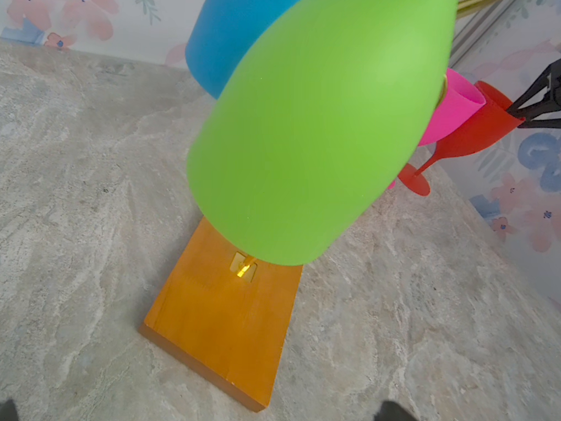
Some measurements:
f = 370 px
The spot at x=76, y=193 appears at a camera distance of 33.5 cm.
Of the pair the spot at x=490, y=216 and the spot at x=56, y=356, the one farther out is the spot at x=490, y=216.
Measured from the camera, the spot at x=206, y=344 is 30.3 cm away.
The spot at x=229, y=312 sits 33.4 cm from the camera.
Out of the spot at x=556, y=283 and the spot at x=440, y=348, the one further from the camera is the spot at x=556, y=283.
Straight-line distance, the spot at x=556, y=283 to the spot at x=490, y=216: 14.8 cm.
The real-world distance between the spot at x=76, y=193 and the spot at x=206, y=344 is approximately 18.8 cm.
